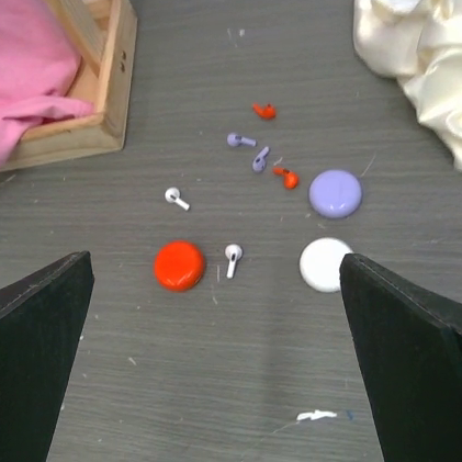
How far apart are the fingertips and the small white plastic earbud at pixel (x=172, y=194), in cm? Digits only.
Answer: 31.9
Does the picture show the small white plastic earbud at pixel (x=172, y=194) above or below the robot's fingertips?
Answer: above
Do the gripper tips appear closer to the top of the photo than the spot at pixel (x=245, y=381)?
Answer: yes
